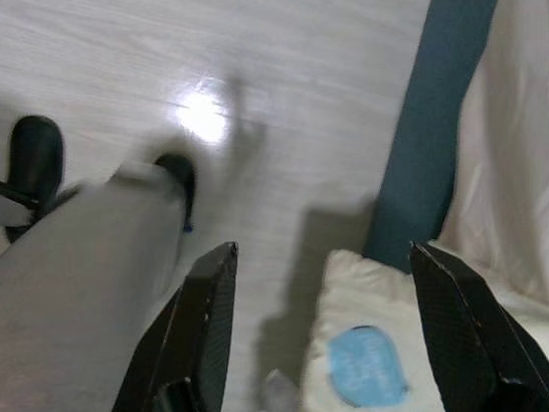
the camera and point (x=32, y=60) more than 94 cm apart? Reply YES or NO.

NO

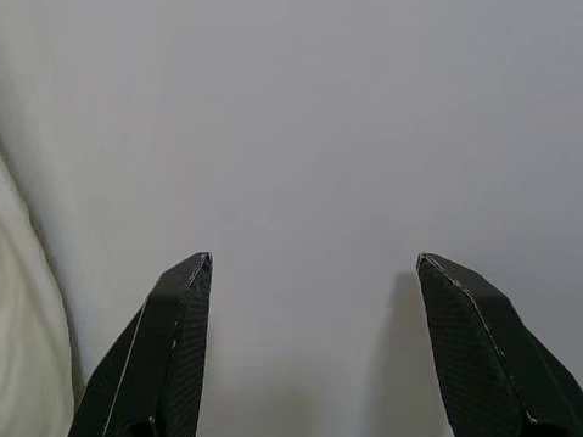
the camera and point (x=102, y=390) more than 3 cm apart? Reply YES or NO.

YES

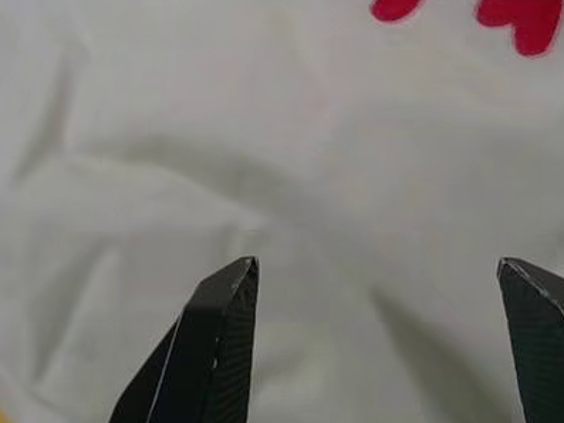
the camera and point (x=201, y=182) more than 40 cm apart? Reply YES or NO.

NO

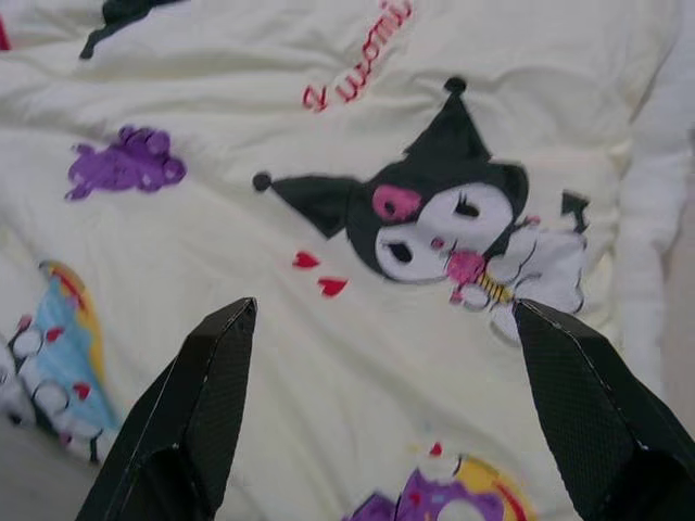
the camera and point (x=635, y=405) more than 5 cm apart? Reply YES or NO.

YES

